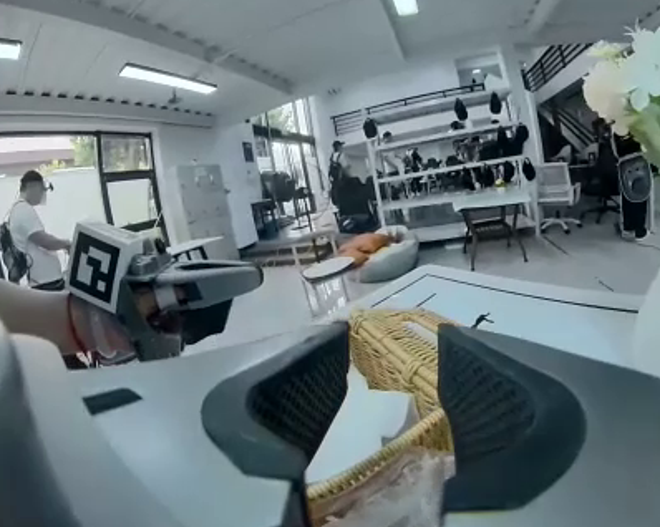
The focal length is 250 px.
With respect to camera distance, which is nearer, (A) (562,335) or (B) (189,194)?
(A) (562,335)

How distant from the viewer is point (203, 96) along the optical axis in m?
3.500

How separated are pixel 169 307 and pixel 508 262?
104.86 inches

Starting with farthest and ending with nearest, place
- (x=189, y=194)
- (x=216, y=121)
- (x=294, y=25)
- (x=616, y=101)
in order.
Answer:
1. (x=216, y=121)
2. (x=189, y=194)
3. (x=294, y=25)
4. (x=616, y=101)

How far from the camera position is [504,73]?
2.157m

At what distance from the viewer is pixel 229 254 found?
4.602m

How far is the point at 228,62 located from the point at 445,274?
351.9 cm

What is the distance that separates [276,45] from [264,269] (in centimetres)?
320.7

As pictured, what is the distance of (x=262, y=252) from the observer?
4737 millimetres

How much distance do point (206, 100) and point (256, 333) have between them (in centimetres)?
384.2

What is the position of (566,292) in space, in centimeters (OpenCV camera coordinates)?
(38.5, 7.2, 31.0)

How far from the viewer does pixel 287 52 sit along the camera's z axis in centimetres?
257.6

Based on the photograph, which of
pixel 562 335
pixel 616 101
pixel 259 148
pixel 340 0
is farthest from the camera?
pixel 259 148

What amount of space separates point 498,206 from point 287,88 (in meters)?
3.689

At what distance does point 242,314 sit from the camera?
283.4 centimetres

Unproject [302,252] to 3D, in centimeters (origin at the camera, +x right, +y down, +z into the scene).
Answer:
(-43.6, -16.4, 408.6)

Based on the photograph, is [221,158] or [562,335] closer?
[562,335]

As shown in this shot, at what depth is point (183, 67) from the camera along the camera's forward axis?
2.451 m

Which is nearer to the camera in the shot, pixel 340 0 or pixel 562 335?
pixel 562 335

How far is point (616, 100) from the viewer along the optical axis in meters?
0.087

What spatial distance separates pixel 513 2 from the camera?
1.334 metres

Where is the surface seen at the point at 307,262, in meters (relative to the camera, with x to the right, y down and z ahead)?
(-0.330, -0.008, 3.794)

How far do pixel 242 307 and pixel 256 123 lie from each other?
4.401 metres
